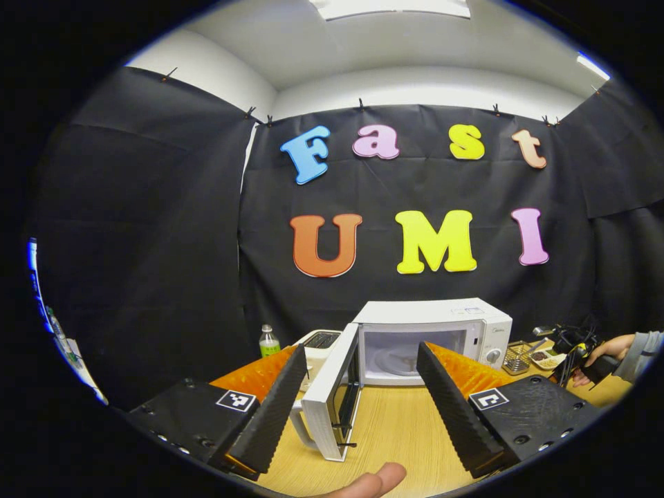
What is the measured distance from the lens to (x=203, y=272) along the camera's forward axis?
0.77 metres

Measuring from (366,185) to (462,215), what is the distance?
1.425ft

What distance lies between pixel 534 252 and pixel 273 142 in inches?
54.59

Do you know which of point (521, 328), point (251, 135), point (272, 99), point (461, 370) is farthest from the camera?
point (272, 99)

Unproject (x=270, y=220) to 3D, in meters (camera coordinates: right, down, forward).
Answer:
(-0.273, -0.143, 0.949)

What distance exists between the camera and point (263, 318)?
0.92 m

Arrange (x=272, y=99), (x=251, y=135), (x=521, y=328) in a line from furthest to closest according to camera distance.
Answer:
1. (x=272, y=99)
2. (x=251, y=135)
3. (x=521, y=328)

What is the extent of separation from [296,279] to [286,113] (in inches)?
44.88

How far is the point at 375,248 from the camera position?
2.841 ft

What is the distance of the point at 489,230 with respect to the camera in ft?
2.41

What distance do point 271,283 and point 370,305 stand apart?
461 mm

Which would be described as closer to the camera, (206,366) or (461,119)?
(206,366)

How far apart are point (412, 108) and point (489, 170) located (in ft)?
1.81

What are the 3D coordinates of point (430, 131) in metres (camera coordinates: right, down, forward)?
(0.450, -0.655, 0.854)

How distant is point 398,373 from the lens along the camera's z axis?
455 millimetres

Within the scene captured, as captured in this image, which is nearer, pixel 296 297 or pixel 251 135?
pixel 296 297

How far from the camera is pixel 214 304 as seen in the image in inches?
31.27

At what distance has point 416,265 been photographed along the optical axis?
2.678ft

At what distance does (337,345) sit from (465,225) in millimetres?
744

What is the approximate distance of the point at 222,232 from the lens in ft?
2.83

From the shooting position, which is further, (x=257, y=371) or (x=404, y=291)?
(x=404, y=291)

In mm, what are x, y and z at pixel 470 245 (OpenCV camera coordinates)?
(551, -20, 759)

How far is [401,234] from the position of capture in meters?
0.85
